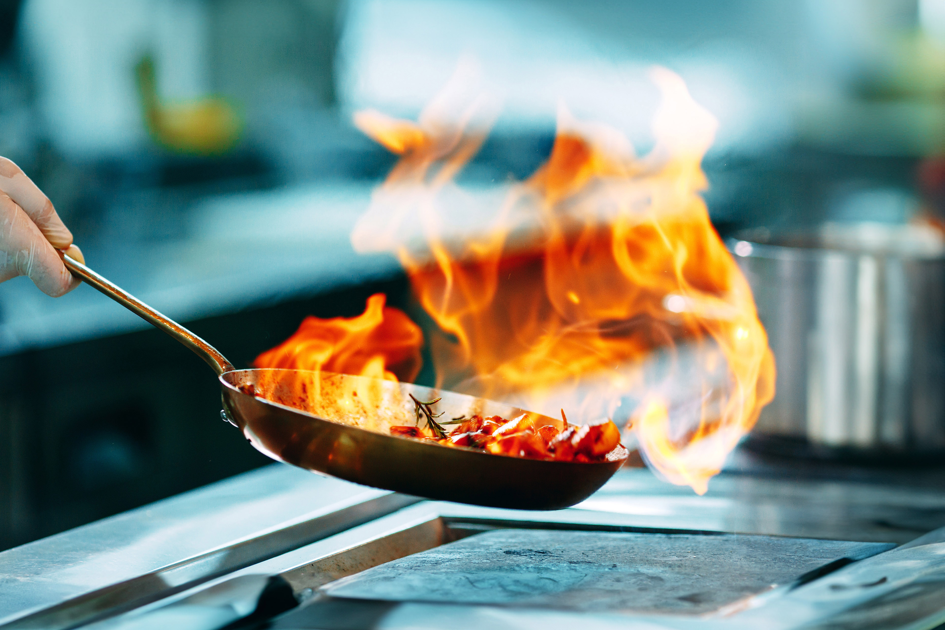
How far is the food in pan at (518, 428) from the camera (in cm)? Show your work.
Edges: (391, 426), (606, 454)
Physical span ≈ 14.8 cm
Span in pixels = sqrt((606 - 391)^2 + (454 - 426)^2) = 217 px
Focal length ≈ 2550 px
Distance from the camera = focal length * physical span / span in pixels = 2550 * 14.8 / 217 = 173.9 cm
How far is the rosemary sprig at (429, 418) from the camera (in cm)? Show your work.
Edges: (409, 394), (444, 437)
Physical span ≈ 4.0 cm
Span in pixels = sqrt((444 - 409)^2 + (437 - 394)^2) = 55 px
Distance from the camera = focal length * physical span / span in pixels = 2550 * 4.0 / 55 = 185.5 cm
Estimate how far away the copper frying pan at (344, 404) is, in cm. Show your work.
Edges: (67, 266), (628, 454)
Physical span ≈ 39.6 cm
Span in pixels = sqrt((628 - 67)^2 + (454 - 266)^2) = 592 px
Distance from the camera = focal length * physical span / span in pixels = 2550 * 39.6 / 592 = 170.6 cm
